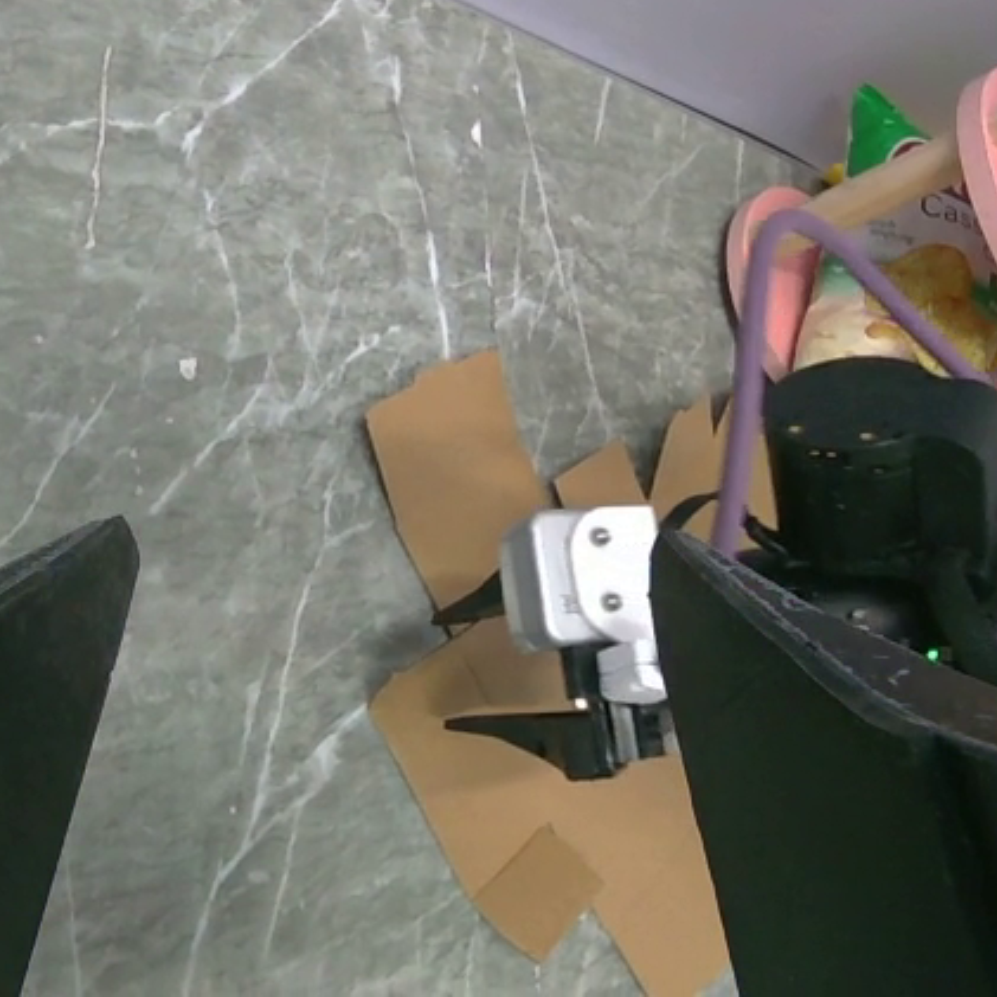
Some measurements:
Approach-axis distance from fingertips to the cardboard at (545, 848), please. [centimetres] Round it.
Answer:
Estimated 5 centimetres.
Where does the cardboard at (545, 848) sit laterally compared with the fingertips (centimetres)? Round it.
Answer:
For the cardboard at (545, 848): 7 centimetres to the right.
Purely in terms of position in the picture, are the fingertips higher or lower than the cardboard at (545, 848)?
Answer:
In the picture, the fingertips appear higher than the cardboard at (545, 848).
